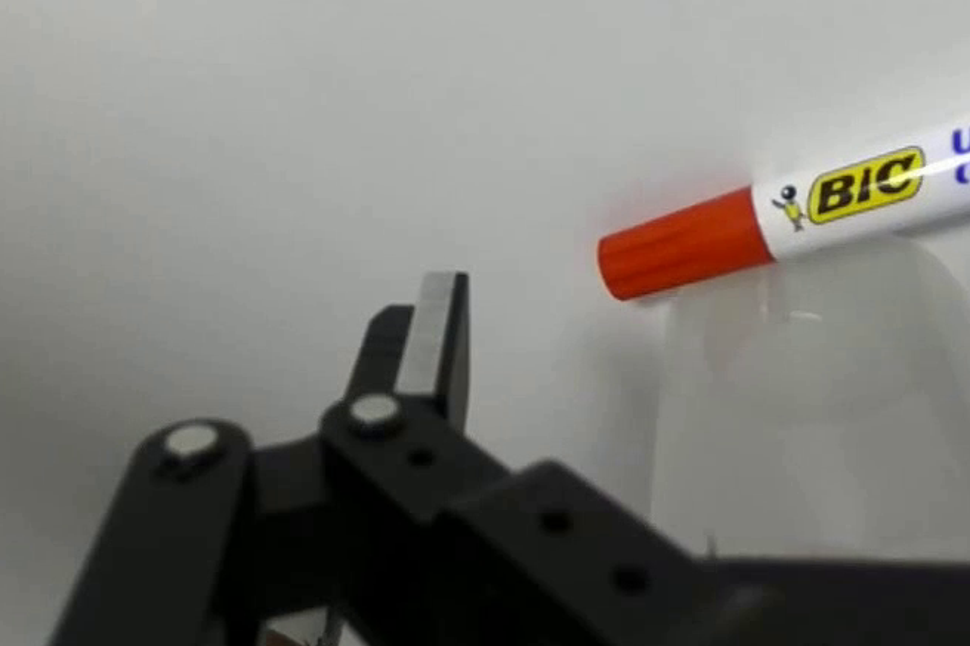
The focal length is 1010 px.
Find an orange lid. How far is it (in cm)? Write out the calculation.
Pixel: (700, 241)
Edges: (602, 273), (756, 224)
Apparent size = √((756 − 602)² + (273 − 224)²) = 162 px
Real size ≈ 3.6 cm
Depth = focal length × real size / apparent size = 1010 × 3.6 / 162 = 22.4 cm
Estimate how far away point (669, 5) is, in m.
0.199
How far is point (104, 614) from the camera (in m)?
0.086
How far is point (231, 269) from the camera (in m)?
0.256
